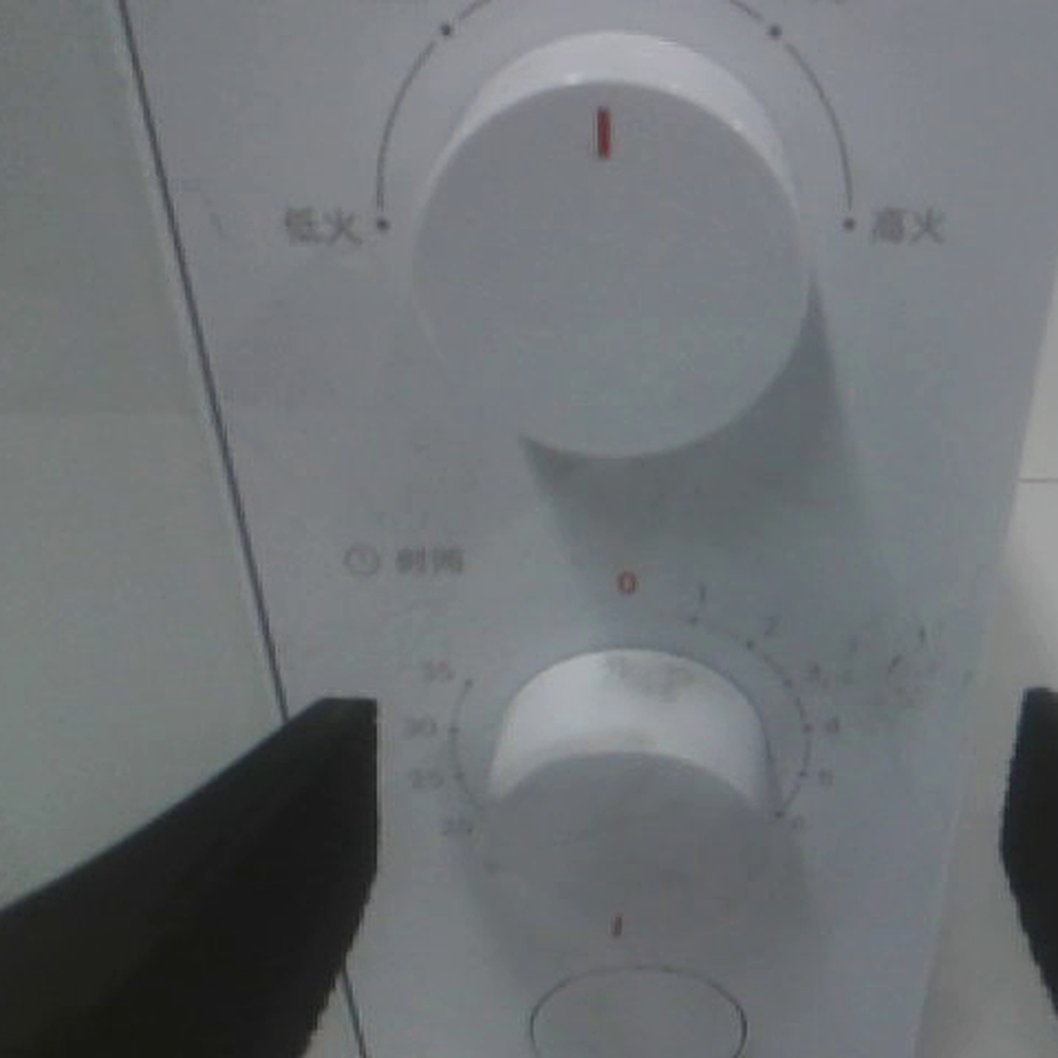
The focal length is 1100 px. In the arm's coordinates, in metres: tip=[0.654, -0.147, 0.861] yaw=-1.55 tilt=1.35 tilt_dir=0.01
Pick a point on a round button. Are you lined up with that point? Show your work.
Round button: at (633, 1021)
Spot straight below the gripper: (684, 962)
Gap right in the image: about -0.006 m
Gap up in the image: about 0.018 m (measured in the arm's xy plane; from this camera angle, the point appears below the landing spot)
Image right, in the arm's axes = (cos(yaw), sin(yaw)) = (cos(-1.55), sin(-1.55)) = (0.021, -1.000)
Image up, in the arm's axes = (-sin(yaw), cos(yaw)) = (1.000, 0.021)
Move = gap right * image right + gap up * image up = -0.006 * (0.021, -1.000) + 0.018 * (1.000, 0.021) = (0.018, 0.006) m
Goal = tip + move = (0.654, -0.147) + (0.018, 0.006) = (0.672, -0.141) m
Length of the move = sqrt(0.018^2 + 0.006^2) = 0.019 m
Lined up (within 0.02 m)? 0.019 < 0.02, so yes
